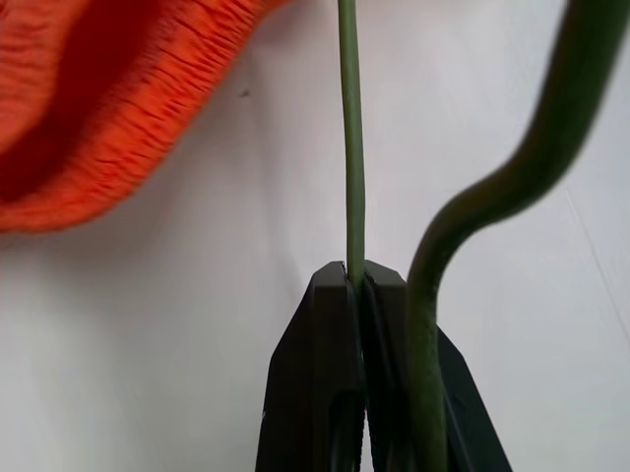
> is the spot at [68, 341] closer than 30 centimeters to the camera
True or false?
True
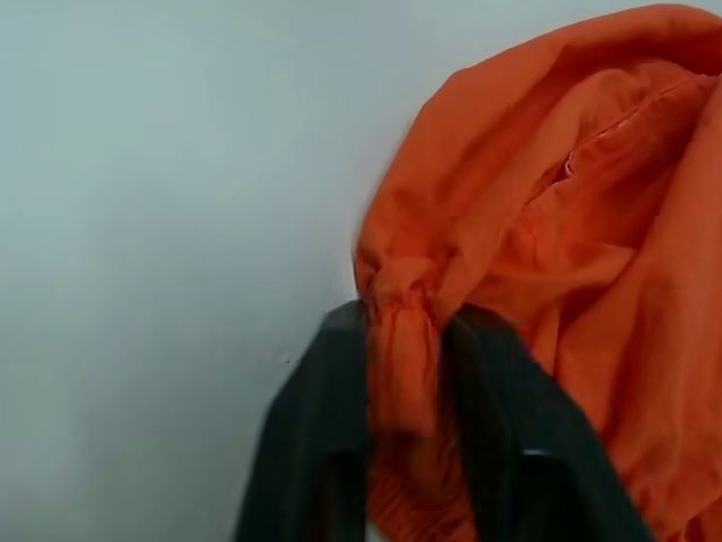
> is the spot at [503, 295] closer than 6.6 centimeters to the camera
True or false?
False
